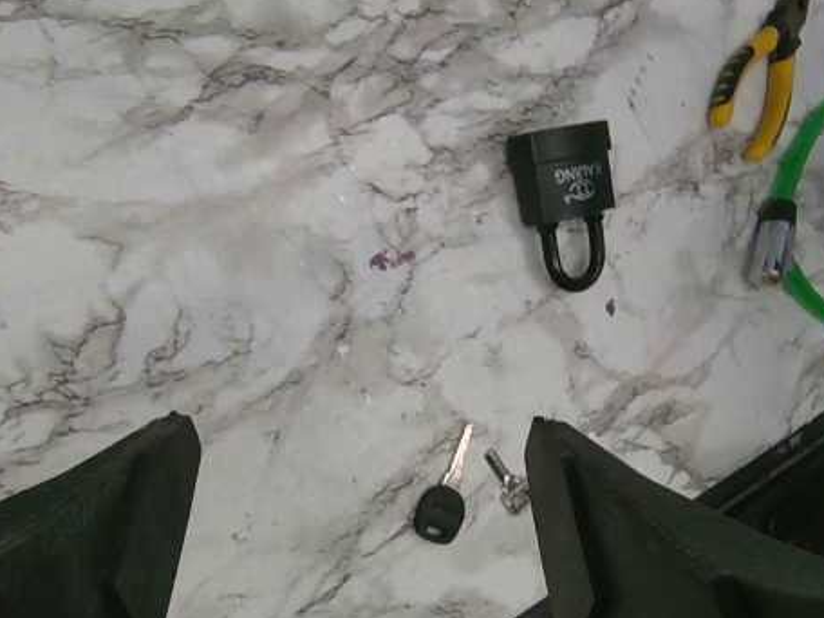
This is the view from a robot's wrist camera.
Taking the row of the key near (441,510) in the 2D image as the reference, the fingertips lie above it.
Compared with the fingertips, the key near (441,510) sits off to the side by 3 centimetres to the right.
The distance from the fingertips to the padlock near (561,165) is 26 centimetres.
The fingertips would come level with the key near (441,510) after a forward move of 9 centimetres.
